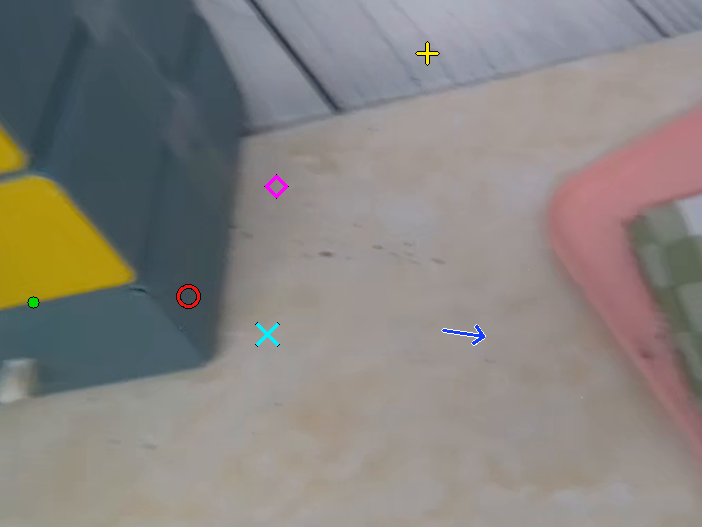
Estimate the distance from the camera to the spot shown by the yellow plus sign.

roughly 469 mm

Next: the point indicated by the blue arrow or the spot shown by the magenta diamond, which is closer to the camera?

the point indicated by the blue arrow

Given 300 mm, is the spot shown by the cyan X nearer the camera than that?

no

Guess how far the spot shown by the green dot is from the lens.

roughly 342 mm

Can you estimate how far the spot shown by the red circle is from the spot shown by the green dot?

roughly 70 mm

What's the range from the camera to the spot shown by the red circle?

roughly 380 mm

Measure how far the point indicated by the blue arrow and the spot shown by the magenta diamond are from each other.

roughly 175 mm

